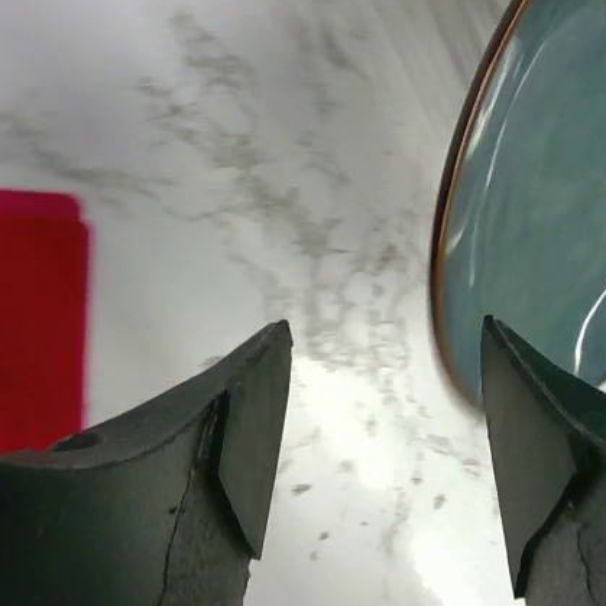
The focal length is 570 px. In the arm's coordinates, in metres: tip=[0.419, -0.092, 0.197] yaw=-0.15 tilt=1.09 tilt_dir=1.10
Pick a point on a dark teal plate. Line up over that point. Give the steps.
Dark teal plate: at (582, 208)
Spot straight below the gripper: (213, 334)
Error right in the picture ≈ 0.083 m
Error up in the picture ≈ 0.043 m
Picture right, in the arm's axes = (cos(yaw), sin(yaw)) = (cos(-0.15), sin(-0.15)) = (0.989, -0.149)
Picture up, in the arm's axes = (-sin(yaw), cos(yaw)) = (0.149, 0.989)
Move = error right * picture right + error up * picture up = 0.083 * (0.989, -0.149) + 0.043 * (0.149, 0.989) = (0.088, 0.030) m
Target = tip + move = (0.419, -0.092) + (0.088, 0.030) = (0.507, -0.062) m
Distance to move = sqrt(0.088^2 + 0.030^2) = 0.093 m
Lined up before the move (within 0.02 m)? 0.093 >= 0.02, so no
